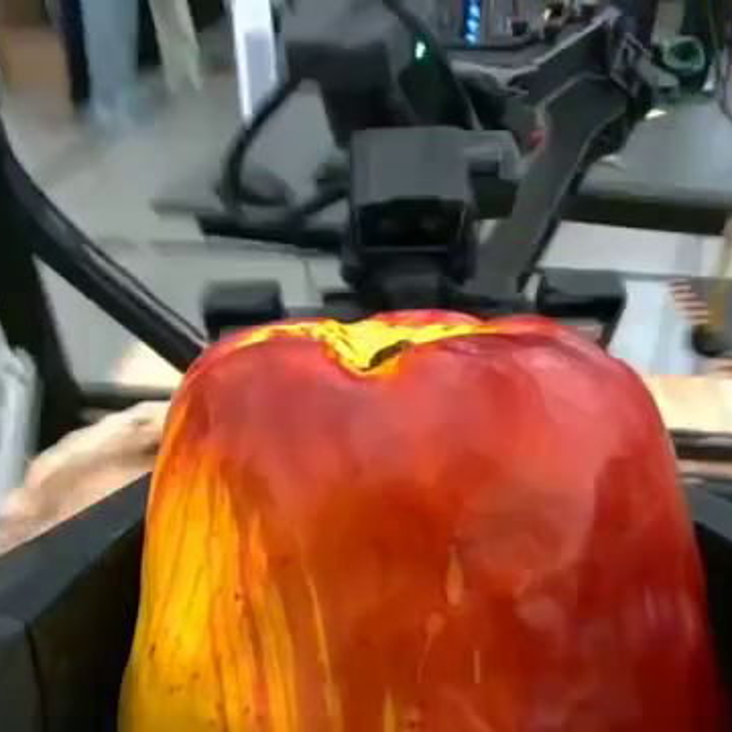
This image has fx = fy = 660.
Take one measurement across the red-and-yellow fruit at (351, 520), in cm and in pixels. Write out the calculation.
Real size: about 5.9 cm
Opposite edges: (145, 520), (690, 520)
Apparent size = 690 - 145 = 545 px
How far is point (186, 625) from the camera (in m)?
0.064
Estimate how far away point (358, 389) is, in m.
0.067
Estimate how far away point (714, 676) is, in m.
0.069
